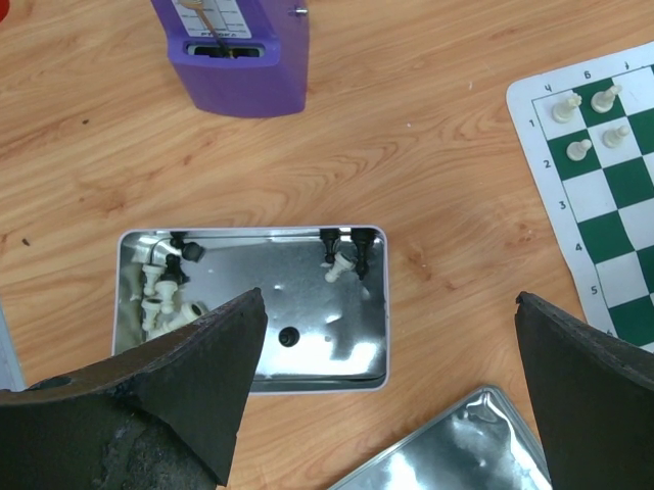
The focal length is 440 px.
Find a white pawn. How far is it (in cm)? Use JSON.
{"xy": [565, 107], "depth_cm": 36.2}
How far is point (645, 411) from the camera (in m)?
0.07
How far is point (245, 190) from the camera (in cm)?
36.5
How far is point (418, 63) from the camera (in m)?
0.38
